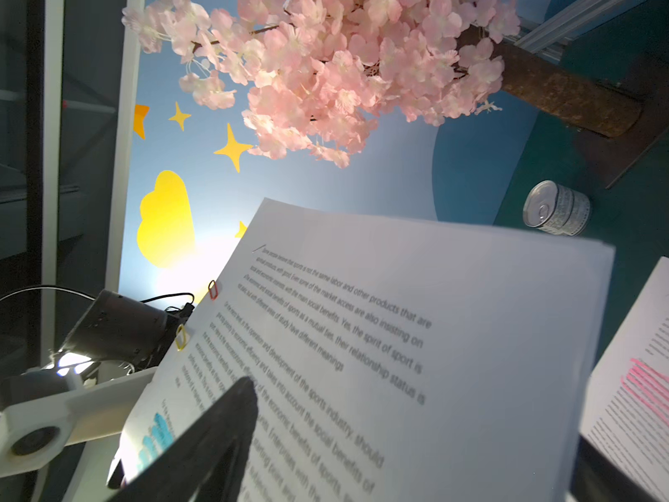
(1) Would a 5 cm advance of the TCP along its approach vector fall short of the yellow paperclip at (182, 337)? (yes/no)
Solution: yes
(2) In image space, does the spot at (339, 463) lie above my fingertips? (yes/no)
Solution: no
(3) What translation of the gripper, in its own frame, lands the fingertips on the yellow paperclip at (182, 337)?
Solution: left: 13.7 cm, down: 6.3 cm and forward: 8.5 cm
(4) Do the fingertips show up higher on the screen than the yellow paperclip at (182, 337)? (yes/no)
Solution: no
